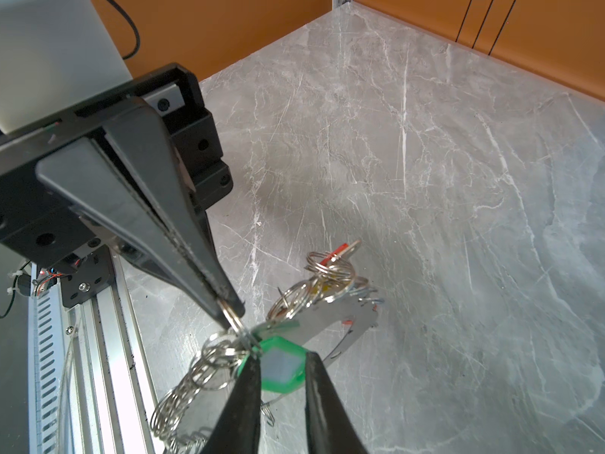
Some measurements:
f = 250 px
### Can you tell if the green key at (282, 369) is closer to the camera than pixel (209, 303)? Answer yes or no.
No.

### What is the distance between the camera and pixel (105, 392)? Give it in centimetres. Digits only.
27.9

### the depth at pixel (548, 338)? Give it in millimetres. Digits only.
272

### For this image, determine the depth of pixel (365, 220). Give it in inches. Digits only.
13.9

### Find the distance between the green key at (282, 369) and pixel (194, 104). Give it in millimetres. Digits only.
127

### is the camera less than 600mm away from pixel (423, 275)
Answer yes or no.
Yes.

